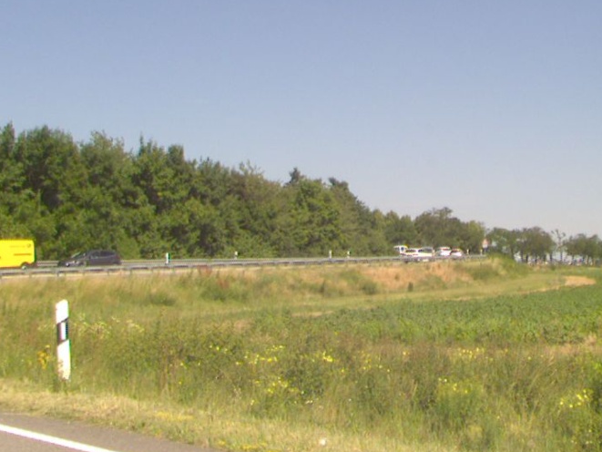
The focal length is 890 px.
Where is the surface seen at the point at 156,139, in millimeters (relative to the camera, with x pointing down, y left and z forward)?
(-6847, 11911, 75522)

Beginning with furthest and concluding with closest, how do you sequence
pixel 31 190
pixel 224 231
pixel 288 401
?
pixel 224 231
pixel 31 190
pixel 288 401

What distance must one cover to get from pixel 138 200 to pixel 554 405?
212 ft

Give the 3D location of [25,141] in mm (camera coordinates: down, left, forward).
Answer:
(-5810, 19841, 66255)

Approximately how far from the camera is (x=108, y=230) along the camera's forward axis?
6852cm

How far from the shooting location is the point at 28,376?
1257cm

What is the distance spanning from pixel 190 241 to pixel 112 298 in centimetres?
3419

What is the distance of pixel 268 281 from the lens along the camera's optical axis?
188 feet

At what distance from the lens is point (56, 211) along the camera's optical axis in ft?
226

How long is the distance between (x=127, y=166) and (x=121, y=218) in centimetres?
746

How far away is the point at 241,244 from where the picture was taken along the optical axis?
263 feet

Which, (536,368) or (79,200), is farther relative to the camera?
(79,200)

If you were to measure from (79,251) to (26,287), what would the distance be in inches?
1077

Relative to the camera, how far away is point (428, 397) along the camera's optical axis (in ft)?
31.3

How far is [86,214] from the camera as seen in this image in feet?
219

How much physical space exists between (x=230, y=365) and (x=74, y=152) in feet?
197

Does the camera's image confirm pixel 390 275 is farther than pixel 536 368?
Yes

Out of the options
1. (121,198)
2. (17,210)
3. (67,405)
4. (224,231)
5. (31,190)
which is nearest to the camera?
(67,405)

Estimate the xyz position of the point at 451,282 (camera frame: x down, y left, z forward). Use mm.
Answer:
(4845, -13432, 78725)

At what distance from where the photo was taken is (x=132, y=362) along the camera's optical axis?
45.9 feet

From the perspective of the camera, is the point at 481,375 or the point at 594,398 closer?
the point at 594,398

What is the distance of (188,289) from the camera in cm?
4884

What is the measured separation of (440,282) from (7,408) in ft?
231
